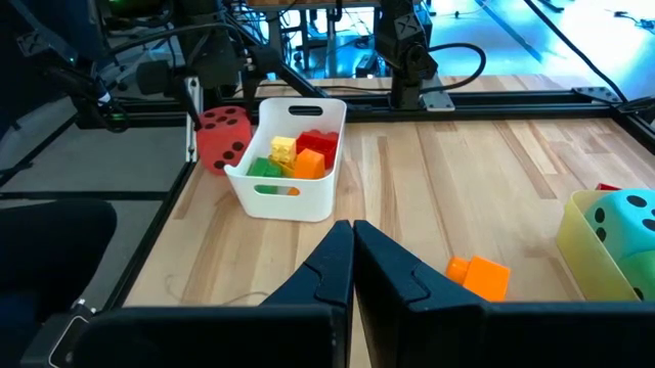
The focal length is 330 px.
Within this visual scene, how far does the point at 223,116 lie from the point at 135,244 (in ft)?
0.716

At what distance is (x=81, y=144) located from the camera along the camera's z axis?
2.152m

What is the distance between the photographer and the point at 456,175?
49.6 centimetres

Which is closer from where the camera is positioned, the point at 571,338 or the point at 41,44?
the point at 571,338

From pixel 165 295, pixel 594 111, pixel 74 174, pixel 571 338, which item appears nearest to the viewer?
pixel 571 338

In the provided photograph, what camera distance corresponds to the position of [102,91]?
63.0cm

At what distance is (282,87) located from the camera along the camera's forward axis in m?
0.718

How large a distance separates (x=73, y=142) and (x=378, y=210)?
2465 millimetres

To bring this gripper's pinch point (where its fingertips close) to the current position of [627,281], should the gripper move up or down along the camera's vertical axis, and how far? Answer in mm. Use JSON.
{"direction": "down", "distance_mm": 70}

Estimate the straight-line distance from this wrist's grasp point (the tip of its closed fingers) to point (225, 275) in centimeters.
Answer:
31.8

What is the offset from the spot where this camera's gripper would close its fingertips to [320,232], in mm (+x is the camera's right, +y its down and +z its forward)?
(-15, 47, 319)

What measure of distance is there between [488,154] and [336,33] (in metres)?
2.588

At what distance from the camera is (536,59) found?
274.1 centimetres

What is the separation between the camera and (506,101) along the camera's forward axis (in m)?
0.627

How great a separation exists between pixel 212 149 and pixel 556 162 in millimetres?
517

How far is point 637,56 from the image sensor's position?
2.662 meters

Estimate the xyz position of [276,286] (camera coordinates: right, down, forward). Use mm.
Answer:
(-53, 118, 373)

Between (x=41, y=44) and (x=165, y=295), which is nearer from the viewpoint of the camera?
(x=165, y=295)

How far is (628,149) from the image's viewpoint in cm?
51.9

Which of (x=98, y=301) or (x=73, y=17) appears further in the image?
(x=73, y=17)

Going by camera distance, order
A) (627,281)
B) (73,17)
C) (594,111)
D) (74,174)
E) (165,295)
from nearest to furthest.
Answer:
(627,281) < (165,295) < (594,111) < (74,174) < (73,17)

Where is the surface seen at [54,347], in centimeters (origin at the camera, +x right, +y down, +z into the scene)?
(-22.9, 14.1, 28.0)

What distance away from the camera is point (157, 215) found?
46.5 cm

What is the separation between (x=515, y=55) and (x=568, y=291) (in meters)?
3.064

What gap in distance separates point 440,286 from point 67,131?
9.527ft

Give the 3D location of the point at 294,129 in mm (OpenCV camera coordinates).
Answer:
(-51, -88, 561)

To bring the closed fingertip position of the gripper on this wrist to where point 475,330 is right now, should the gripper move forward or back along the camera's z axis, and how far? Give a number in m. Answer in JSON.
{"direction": "back", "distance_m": 0.069}
